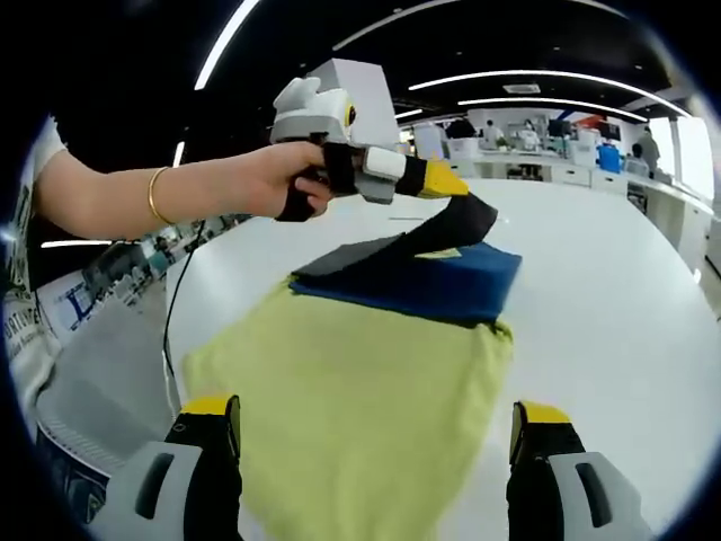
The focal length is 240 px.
<question>how far the spot at pixel (515, 327) from the spot at pixel (450, 274)
Measure in centimeters. Answer in a sentence.</question>
<answer>I get 11.8 cm.</answer>
<question>how far the spot at pixel (436, 417) from the spot at pixel (276, 205)
Measure in centimeters. Answer in a sentence.</question>
<answer>I get 20.8 cm.</answer>
<question>how far the spot at pixel (270, 369) from the spot at pixel (487, 356)
Measure in centimeters. Answer in a sentence.</question>
<answer>I get 21.0 cm.</answer>
